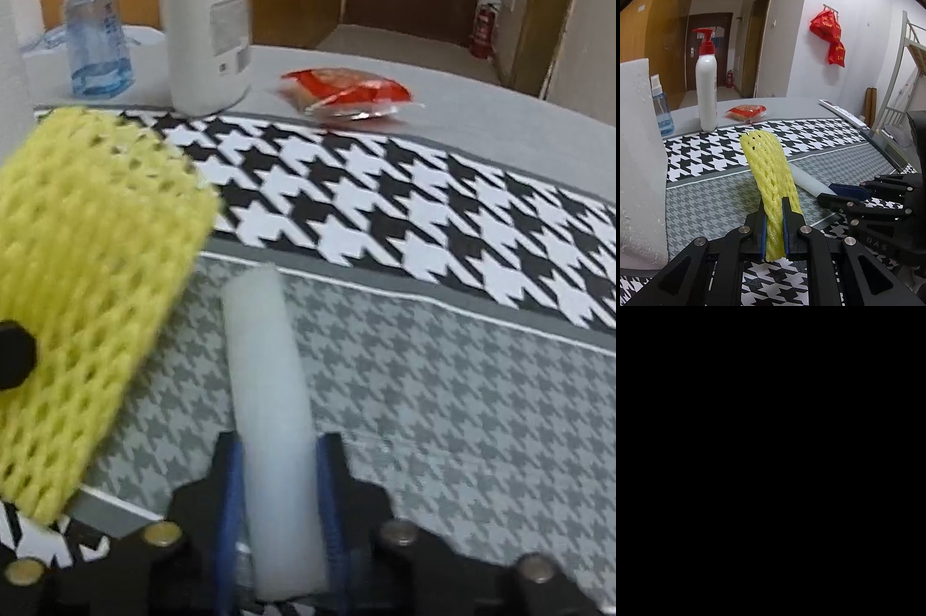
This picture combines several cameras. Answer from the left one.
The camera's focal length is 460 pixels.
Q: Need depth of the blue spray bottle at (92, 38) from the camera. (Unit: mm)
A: Depth: 270 mm.
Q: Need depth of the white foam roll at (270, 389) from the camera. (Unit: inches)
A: 5.2 in.
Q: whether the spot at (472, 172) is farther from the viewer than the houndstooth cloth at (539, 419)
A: yes
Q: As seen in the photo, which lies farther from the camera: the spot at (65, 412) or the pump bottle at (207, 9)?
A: My answer is the pump bottle at (207, 9).
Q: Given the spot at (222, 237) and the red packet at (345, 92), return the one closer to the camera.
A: The spot at (222, 237) is in front.
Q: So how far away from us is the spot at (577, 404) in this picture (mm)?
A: The spot at (577, 404) sits about 145 mm away.
